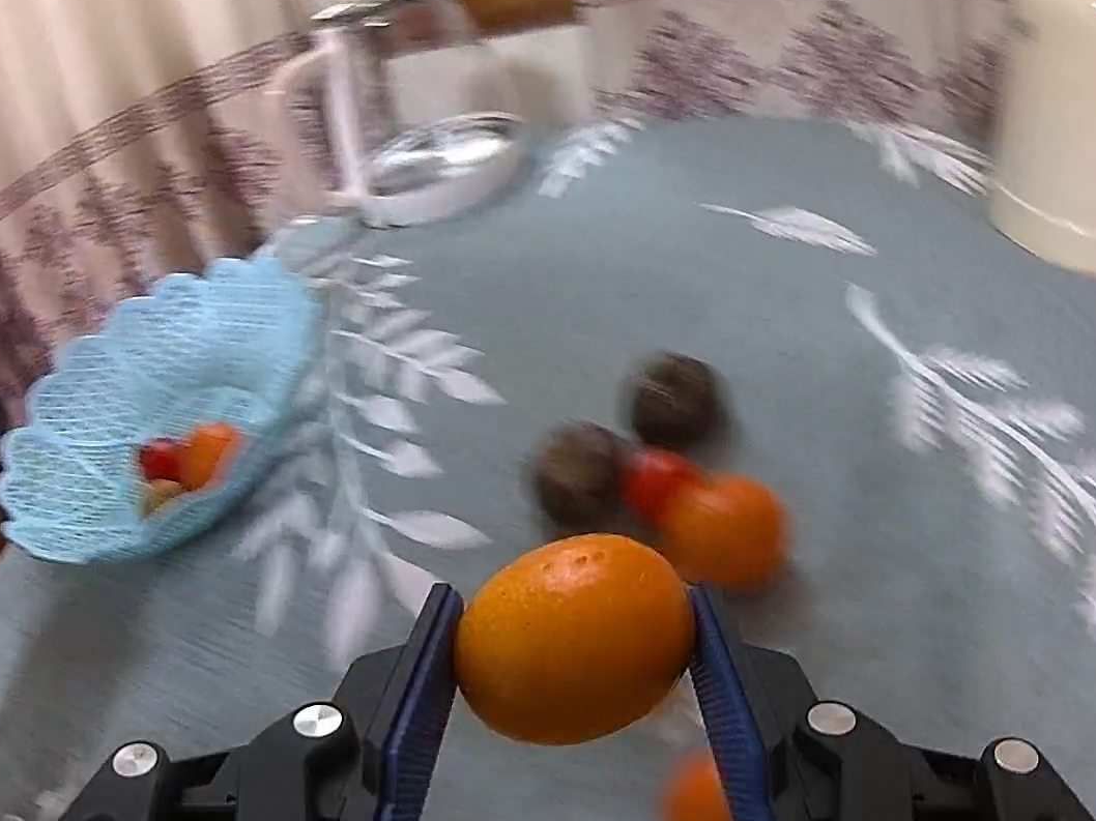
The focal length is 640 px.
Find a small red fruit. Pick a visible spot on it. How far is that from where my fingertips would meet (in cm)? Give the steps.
Where the fingertips would meet: pixel (579, 611), depth ≈ 12.9 cm
Small red fruit: pixel (658, 474), depth ≈ 22.5 cm
Ahead = object depth − fingertip depth = 22.5 − 12.9 = 9.6 cm
Right of the fingertips ≈ 2.9 cm
Down from the fingertips ≈ -2.3 cm
Total distance = √(ahead² + right² + down²) = √(9.6² + 2.9² + (-2.3)²) = 10.3 cm
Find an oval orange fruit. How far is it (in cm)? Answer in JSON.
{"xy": [571, 642], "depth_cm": 9.8}
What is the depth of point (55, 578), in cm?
26.0
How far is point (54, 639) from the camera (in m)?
0.231
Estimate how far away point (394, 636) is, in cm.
22.0
